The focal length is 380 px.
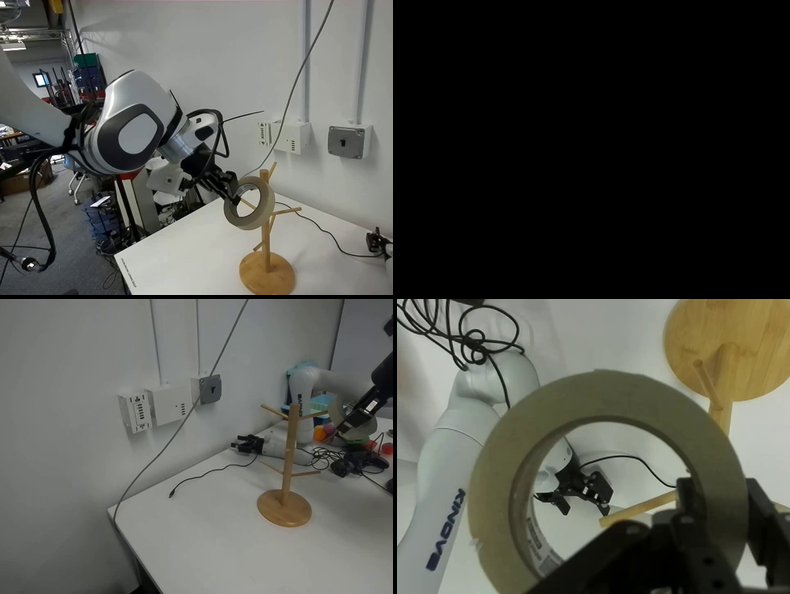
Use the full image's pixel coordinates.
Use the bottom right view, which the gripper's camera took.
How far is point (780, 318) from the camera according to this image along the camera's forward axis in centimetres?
38.7

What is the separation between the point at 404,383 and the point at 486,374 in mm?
282

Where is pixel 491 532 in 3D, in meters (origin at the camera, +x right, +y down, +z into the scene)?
(-0.042, 0.037, 0.166)

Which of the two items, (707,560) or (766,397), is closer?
(707,560)

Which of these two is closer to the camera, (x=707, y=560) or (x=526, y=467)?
(x=707, y=560)

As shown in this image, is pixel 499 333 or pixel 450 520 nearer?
pixel 450 520

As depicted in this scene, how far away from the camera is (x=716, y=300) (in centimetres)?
40.1

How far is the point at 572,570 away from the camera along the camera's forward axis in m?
0.102

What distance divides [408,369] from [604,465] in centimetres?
38.8

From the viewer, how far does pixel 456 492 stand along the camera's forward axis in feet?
1.580

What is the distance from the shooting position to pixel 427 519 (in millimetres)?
445

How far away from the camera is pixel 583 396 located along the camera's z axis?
14.6 cm

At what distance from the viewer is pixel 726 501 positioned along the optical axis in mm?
141

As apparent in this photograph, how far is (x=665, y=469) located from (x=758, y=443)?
0.595 ft

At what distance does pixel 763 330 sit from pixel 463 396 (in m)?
0.410

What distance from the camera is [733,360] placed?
0.440 meters

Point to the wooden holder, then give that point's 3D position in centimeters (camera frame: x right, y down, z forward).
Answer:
(736, 335), at (16.4, -12.8, 41.9)

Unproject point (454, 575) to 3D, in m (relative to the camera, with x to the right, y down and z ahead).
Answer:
(-0.284, 0.268, 0.826)
